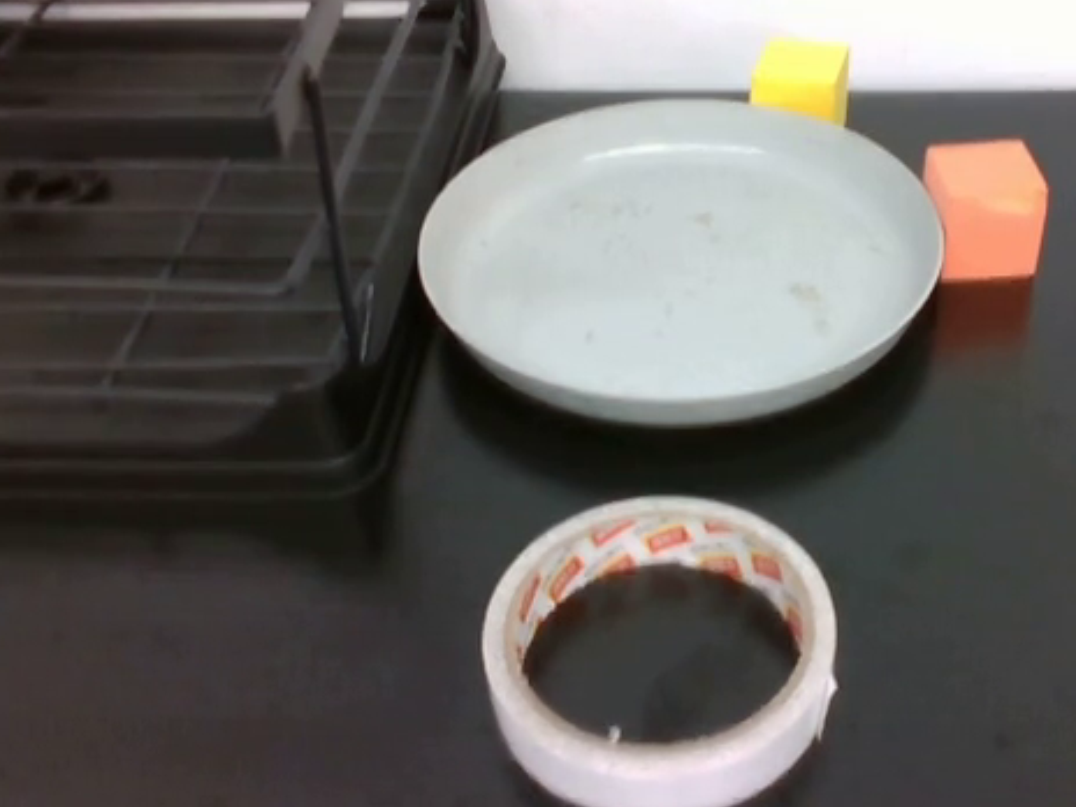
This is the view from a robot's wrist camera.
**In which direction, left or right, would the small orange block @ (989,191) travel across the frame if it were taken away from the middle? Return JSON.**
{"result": "right"}

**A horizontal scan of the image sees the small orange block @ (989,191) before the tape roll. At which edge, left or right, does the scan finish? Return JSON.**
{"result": "left"}

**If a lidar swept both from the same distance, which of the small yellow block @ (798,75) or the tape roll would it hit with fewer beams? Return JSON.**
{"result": "the small yellow block"}

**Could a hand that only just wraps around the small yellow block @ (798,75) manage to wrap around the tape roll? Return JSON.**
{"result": "no"}

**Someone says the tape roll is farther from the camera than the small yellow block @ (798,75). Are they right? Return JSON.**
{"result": "no"}

